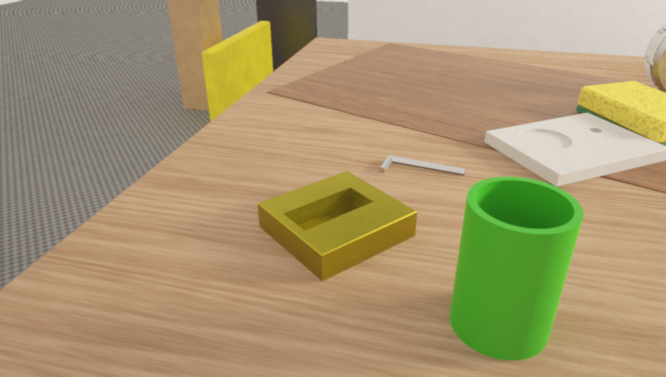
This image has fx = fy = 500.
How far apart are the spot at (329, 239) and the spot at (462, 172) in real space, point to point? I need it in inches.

6in

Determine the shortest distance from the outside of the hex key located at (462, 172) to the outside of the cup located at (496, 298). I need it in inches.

5in

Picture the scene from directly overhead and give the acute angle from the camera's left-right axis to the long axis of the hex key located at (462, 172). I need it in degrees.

23 deg

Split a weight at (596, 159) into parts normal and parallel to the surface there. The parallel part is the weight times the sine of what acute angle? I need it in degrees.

0 deg

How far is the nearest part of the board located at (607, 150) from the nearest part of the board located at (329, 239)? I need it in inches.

5in

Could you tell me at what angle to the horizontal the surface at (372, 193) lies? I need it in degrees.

0 deg

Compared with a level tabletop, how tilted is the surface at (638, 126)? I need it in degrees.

90 deg

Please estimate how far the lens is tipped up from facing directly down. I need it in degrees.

60 deg

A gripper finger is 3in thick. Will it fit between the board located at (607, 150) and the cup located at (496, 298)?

yes

